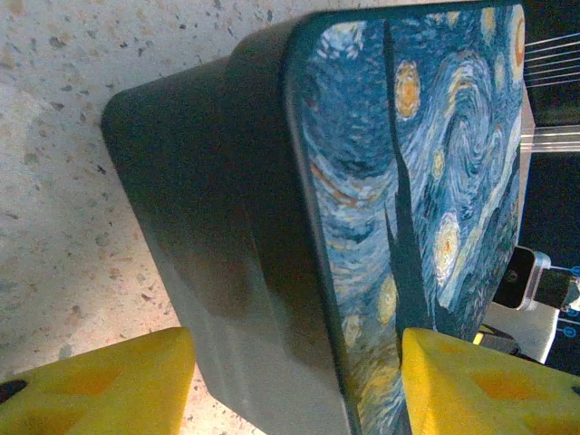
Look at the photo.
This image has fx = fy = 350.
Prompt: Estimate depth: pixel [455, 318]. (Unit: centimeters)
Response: 12.5 cm

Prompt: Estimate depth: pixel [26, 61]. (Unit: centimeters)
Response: 8.7 cm

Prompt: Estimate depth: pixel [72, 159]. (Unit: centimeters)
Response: 9.6 cm

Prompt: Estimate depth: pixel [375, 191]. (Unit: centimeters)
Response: 7.1 cm

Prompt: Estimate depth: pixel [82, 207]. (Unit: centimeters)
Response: 9.9 cm

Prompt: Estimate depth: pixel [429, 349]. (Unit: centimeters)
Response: 7.7 cm

